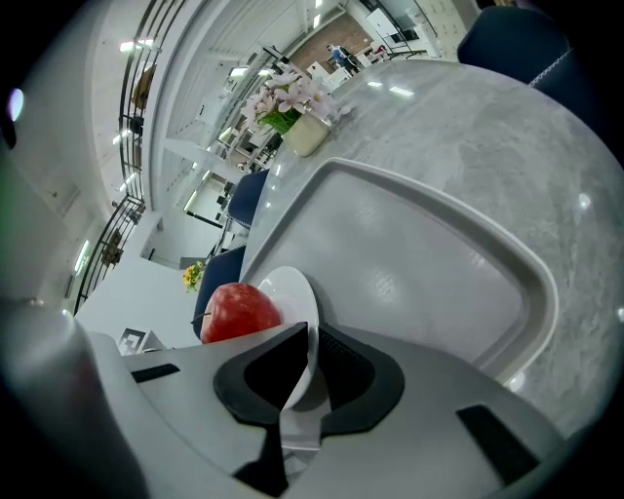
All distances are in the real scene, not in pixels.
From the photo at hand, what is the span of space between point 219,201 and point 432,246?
7.035m

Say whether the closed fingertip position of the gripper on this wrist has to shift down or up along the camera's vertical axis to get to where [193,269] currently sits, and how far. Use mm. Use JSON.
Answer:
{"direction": "down", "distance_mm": 65}

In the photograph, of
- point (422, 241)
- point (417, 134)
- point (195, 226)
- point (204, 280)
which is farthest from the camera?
point (195, 226)

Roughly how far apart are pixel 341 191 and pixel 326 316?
14.4cm

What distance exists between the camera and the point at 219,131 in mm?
2004

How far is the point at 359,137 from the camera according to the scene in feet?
0.696

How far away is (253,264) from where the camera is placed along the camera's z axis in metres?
0.260

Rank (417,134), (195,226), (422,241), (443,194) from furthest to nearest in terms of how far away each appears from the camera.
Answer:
(195,226)
(417,134)
(422,241)
(443,194)

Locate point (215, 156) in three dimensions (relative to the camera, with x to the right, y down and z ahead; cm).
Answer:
(-174.3, -172.7, 207.6)

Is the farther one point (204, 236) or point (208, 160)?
point (204, 236)

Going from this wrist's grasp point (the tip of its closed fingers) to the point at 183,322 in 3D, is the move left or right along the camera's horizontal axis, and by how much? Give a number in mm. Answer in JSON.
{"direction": "left", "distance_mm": 2042}

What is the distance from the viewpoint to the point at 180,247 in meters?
3.703

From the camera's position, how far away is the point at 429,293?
0.265ft

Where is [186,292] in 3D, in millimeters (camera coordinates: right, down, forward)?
(-2127, 678, 1980)

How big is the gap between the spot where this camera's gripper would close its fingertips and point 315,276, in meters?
0.062

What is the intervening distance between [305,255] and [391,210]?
0.366 feet

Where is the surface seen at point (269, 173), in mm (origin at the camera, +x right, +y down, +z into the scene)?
(-190, -343, 583)

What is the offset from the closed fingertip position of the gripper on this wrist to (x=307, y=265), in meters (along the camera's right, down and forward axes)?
(0.000, -0.037, 0.071)

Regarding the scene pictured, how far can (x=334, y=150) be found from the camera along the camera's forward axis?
0.830 feet

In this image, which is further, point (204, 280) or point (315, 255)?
point (204, 280)

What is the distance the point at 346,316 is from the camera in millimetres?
120

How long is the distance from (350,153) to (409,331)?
0.845 feet

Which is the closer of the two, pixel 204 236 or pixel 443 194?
pixel 443 194

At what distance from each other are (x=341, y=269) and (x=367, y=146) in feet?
0.639

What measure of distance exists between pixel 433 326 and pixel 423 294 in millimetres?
22

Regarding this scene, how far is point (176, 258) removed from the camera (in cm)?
348.4

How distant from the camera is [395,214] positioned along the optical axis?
0.374ft
